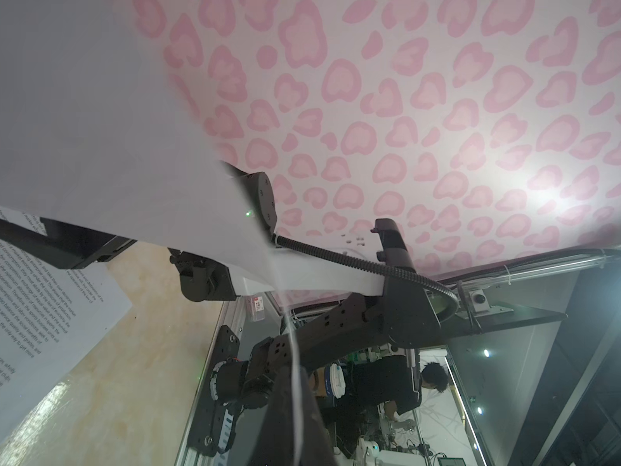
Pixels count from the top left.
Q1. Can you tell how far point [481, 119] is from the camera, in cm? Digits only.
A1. 53.1

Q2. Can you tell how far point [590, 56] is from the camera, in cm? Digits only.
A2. 47.4

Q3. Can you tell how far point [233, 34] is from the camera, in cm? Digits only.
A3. 43.1

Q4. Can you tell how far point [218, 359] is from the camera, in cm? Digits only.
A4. 49.2

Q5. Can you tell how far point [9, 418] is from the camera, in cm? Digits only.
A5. 21.0

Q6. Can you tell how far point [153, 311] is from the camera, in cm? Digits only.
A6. 38.3

